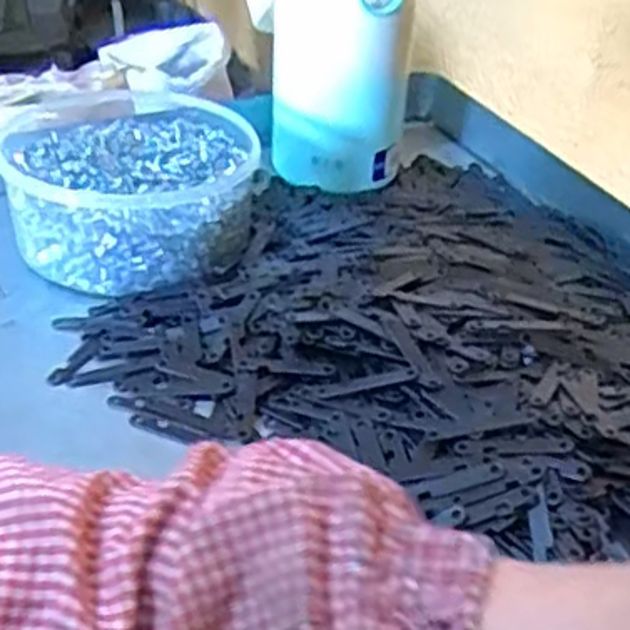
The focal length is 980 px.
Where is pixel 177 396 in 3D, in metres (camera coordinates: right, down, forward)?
(-0.069, 0.042, 0.499)

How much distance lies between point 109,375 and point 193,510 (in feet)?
0.752

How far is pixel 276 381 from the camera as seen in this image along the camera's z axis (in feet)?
1.646

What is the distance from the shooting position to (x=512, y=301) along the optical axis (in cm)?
52.8

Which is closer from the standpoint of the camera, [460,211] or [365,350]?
[365,350]

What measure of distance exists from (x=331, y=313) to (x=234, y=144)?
16.1 cm

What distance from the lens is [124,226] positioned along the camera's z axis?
554 mm

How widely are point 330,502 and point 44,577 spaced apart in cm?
8.6

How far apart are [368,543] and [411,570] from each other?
1.5 centimetres

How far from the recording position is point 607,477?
0.427 meters

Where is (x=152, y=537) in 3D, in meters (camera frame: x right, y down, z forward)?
(-0.048, 0.066, 0.290)

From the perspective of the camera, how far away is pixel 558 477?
421 mm

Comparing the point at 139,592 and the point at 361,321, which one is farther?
the point at 361,321

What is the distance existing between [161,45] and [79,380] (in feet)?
6.603

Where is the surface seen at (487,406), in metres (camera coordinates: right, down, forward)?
(0.080, 0.043, 0.454)

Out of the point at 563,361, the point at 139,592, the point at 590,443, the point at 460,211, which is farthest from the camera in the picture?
the point at 460,211

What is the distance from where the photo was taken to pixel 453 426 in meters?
0.450

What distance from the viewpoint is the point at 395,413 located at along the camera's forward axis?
464 mm

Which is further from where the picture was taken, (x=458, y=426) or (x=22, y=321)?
(x=22, y=321)

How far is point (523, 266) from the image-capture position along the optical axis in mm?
580

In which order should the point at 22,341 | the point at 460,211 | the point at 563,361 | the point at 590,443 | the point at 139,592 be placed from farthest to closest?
1. the point at 460,211
2. the point at 22,341
3. the point at 563,361
4. the point at 590,443
5. the point at 139,592

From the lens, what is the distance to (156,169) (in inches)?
23.80

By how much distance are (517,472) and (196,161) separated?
0.982ft
